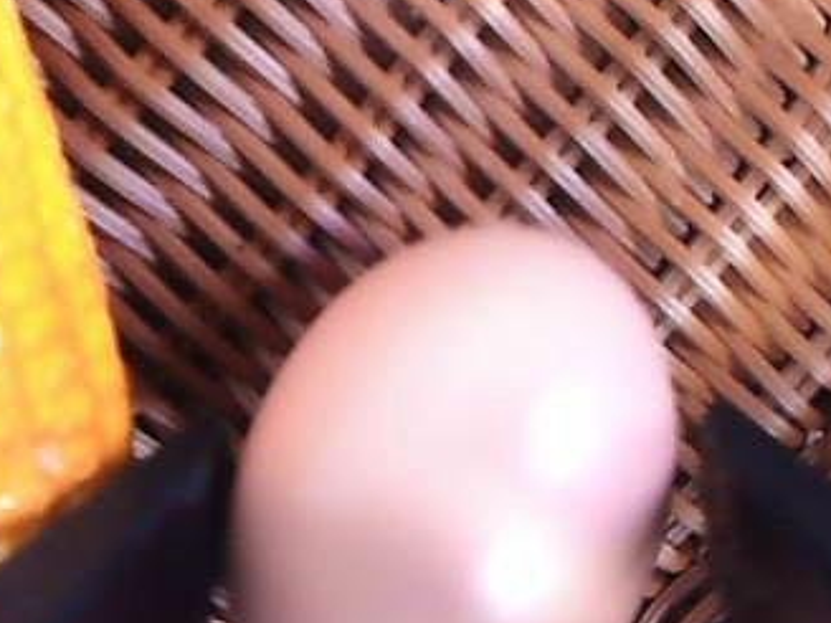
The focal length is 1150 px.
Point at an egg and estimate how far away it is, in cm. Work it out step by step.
Pixel: (457, 457)
Edge pixels: (234, 497), (665, 497)
Size in the image = 665 − 234 = 431 px
True size ≈ 4.3 cm
Distance = focal length × true size ÷ size in the image = 1150 × 4.3 ÷ 431 = 11.5 cm
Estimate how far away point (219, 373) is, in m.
0.147
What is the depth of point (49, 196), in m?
0.109
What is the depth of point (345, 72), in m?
0.144
